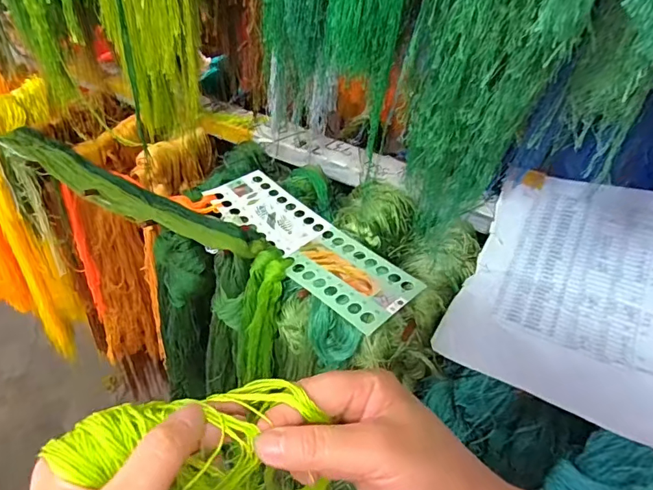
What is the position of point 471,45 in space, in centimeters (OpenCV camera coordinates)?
(10.1, -14.2, 33.6)

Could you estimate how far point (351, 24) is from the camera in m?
0.358

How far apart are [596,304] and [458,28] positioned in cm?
31.8

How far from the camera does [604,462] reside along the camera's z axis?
0.415 meters

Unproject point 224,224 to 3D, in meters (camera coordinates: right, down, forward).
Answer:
(-0.112, -0.022, 0.496)

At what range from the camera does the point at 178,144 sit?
0.650m

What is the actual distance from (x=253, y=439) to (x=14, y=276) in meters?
0.921

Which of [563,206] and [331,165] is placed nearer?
[563,206]

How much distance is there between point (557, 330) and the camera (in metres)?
0.469

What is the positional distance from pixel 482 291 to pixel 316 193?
0.773 ft

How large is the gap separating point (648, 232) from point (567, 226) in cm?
7.6

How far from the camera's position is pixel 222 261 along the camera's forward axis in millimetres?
504

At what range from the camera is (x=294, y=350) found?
20.99 inches

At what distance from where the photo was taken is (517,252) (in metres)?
0.540

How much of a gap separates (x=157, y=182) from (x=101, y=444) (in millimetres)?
454

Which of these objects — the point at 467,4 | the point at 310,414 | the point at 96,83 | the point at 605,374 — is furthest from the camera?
the point at 96,83

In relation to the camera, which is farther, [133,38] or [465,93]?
[133,38]

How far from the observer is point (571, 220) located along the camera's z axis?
0.554 metres

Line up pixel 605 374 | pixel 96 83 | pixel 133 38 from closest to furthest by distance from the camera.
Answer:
pixel 605 374
pixel 133 38
pixel 96 83

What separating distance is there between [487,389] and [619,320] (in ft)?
0.515

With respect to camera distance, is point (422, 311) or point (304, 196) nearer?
point (422, 311)

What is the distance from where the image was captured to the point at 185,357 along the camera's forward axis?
65.9cm

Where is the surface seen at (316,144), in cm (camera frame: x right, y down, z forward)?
(-1.5, -13.9, 63.9)
